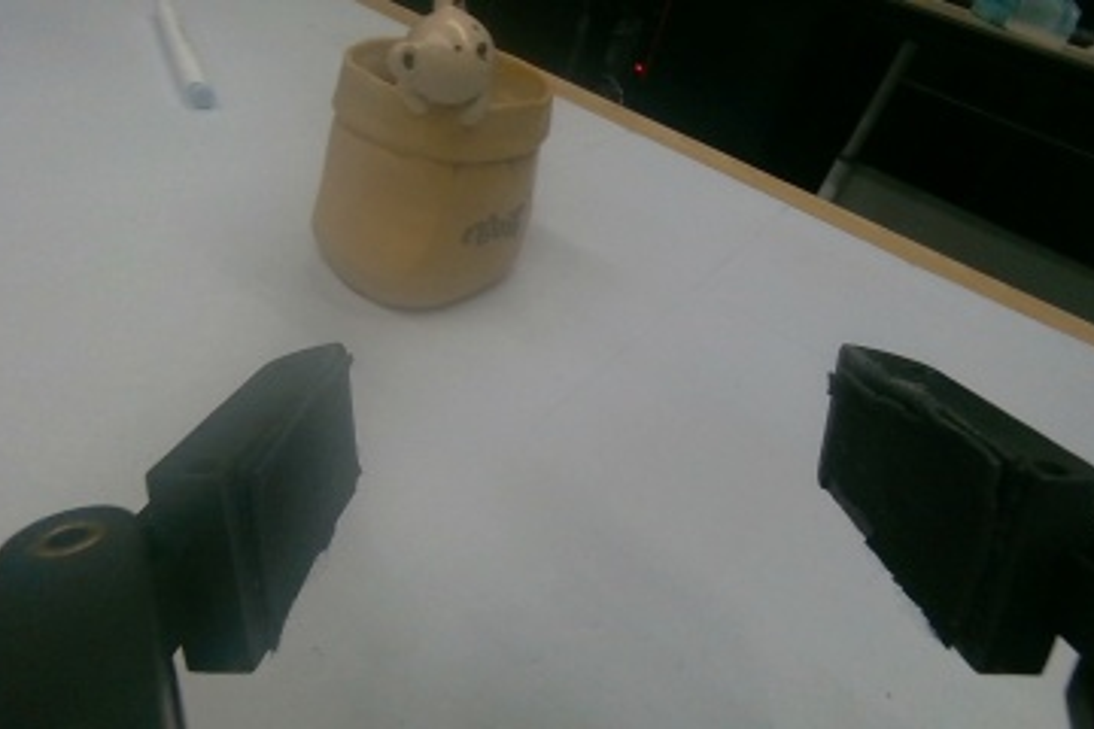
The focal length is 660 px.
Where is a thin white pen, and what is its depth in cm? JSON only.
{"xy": [199, 95], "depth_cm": 33.9}
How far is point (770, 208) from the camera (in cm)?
40.7
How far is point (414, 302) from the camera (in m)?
0.24
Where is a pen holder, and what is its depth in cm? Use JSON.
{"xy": [423, 205], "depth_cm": 21.4}
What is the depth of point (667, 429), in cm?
23.2
